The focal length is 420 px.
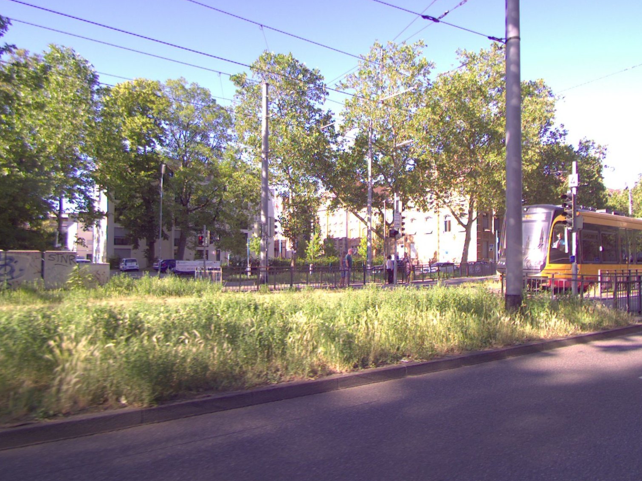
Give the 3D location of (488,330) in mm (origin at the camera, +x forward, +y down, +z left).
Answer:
(6499, 1355, -2625)

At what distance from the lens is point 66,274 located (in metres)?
12.4

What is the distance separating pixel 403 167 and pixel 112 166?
923 inches

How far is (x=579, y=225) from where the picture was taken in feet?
45.1

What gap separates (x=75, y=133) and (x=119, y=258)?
3947cm

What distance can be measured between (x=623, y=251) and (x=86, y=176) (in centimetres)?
2668

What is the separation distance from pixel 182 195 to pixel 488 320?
170ft

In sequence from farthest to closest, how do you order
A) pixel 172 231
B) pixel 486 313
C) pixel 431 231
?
pixel 431 231
pixel 172 231
pixel 486 313

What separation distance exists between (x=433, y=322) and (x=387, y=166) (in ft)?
106

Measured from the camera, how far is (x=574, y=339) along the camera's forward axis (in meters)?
6.98

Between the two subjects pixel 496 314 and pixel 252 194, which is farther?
pixel 252 194

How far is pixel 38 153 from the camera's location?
64.9ft

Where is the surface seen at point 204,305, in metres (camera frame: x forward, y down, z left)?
(5.46, 0.82, 1.52)

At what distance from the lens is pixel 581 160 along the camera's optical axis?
147ft

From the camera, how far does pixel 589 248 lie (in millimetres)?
17244

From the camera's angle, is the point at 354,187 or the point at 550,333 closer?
the point at 550,333

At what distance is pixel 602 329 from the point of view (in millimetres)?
7907

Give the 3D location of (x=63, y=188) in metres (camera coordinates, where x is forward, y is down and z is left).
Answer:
(19.93, -2.36, 12.22)

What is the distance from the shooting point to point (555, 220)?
16.9 meters

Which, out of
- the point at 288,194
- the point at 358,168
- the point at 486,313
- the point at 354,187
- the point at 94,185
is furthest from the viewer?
the point at 358,168

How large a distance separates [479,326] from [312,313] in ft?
9.11

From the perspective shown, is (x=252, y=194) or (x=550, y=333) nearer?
(x=550, y=333)

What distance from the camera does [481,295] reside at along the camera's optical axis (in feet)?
28.4
